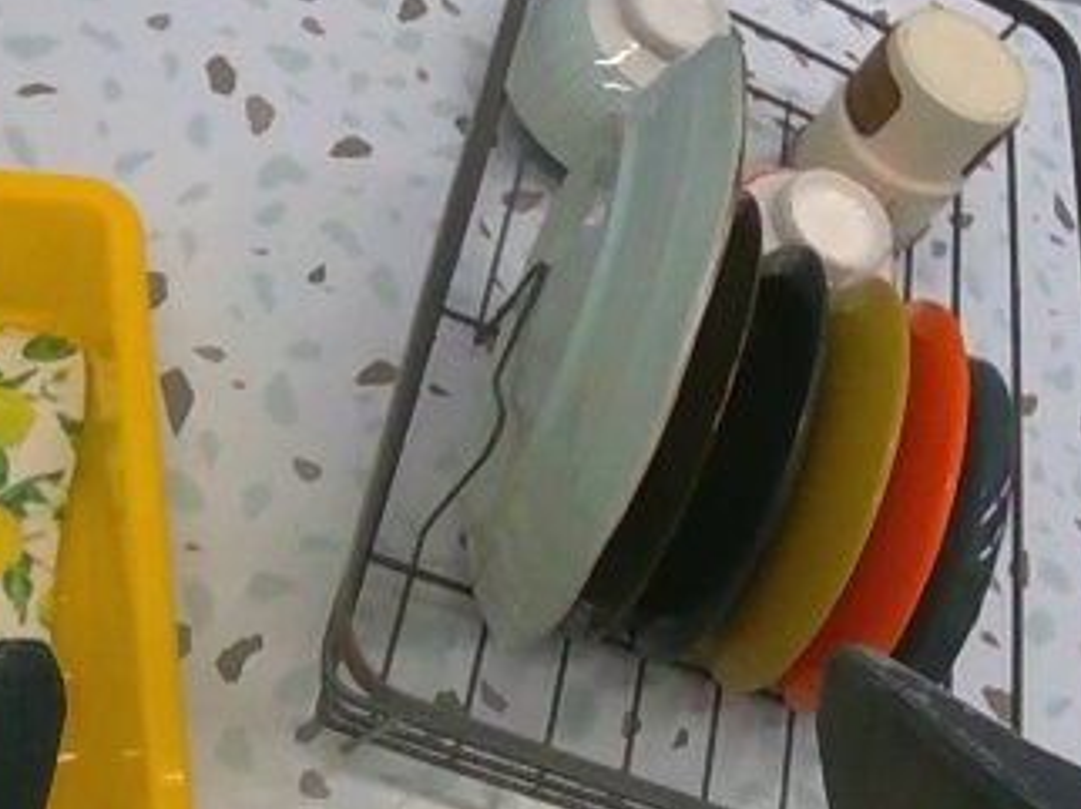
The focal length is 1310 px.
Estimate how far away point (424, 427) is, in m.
0.501
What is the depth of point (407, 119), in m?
0.566
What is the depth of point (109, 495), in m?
0.412
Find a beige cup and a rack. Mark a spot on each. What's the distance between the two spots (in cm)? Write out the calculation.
Beige cup: pixel (931, 99), depth: about 53.5 cm
Rack: pixel (626, 720), depth: about 47.8 cm
Offset in the image plane: about 27.5 cm
Depth offset = 53.5 - 47.8 = 5.7 cm
Straight-line distance = sqrt(offset in the image plane^2 + depth offset^2) = sqrt(27.5^2 + 5.7^2) = 28.1 cm
